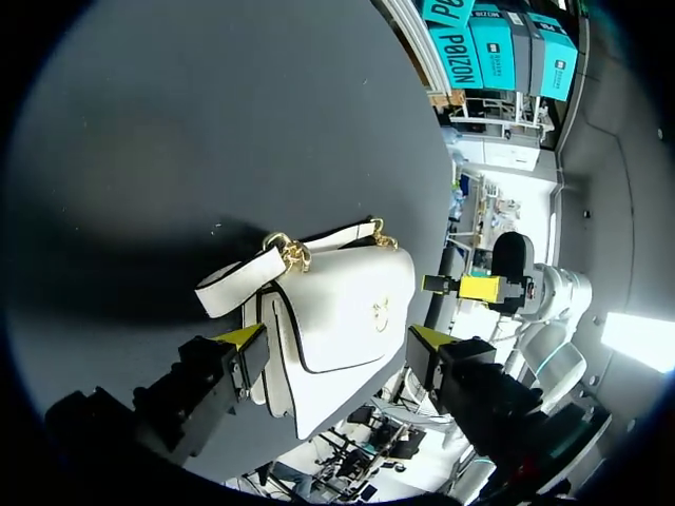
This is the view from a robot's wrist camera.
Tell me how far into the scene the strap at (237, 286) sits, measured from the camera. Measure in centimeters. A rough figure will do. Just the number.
11

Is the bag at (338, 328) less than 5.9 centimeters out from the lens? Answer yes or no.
No

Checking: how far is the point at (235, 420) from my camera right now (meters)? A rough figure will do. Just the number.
0.15

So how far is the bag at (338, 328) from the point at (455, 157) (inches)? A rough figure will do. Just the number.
180

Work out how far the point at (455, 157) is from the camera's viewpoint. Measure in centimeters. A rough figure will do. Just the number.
363

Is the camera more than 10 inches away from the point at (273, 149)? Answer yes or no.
No

